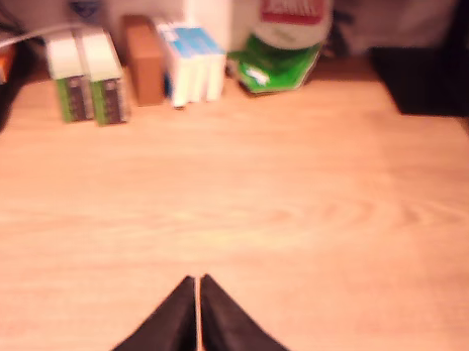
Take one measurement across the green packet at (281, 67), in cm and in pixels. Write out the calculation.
True size ≈ 8.9 cm
Endpoints: (232, 60), (308, 72)
Size in the image = √((308 - 232)² + (72 - 60)²) = 77 px
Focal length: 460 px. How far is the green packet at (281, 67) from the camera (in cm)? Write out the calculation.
Depth = focal length · true size / size in the image = 460 · 8.9 / 77 = 53.2 cm
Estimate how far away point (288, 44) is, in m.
0.541
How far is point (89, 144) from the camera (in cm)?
43.1
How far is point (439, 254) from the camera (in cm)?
30.6
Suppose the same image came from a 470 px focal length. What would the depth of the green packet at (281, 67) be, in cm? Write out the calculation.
Depth = focal length · true size / size in the image = 470 · 8.9 / 77 = 54.3 cm
